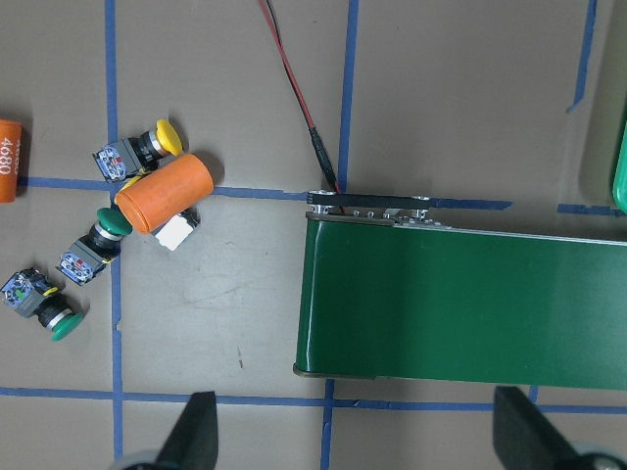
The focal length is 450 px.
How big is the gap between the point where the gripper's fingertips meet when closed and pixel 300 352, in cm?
28.7

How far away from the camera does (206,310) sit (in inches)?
19.84

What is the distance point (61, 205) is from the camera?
48.3 centimetres

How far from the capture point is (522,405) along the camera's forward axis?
0.13 m

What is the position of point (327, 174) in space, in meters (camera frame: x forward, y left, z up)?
(0.476, -0.012, 0.065)

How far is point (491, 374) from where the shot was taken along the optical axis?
44.3cm

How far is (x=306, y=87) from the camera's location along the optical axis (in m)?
0.47

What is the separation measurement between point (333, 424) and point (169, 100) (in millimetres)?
403

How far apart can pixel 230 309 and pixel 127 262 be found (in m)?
0.12

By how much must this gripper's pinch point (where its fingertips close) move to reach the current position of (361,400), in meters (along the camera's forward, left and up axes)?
(0.366, -0.039, -0.133)

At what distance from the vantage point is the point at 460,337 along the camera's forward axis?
0.44 m

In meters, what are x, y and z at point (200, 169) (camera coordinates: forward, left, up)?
(0.441, 0.113, 0.065)

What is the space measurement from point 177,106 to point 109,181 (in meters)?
0.10

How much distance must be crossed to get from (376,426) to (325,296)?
207 millimetres

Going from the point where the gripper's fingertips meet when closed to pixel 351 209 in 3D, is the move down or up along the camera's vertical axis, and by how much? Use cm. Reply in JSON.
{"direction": "up", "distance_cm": 8.6}

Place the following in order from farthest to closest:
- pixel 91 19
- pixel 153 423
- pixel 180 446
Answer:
pixel 153 423, pixel 91 19, pixel 180 446

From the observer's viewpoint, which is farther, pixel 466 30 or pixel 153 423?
pixel 153 423

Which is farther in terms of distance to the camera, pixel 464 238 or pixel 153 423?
pixel 153 423

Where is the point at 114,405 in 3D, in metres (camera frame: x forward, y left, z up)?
(0.519, 0.231, -0.194)

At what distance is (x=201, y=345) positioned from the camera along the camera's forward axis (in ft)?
1.67

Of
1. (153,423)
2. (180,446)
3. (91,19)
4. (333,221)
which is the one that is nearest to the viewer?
(180,446)

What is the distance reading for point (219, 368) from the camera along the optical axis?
0.52 m

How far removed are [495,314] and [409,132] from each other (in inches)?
7.99

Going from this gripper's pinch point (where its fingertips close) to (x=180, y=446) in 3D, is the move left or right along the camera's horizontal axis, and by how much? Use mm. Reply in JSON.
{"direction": "left", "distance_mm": 46}

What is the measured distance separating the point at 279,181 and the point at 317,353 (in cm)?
18.2

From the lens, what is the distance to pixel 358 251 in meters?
0.42

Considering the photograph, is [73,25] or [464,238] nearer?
[464,238]
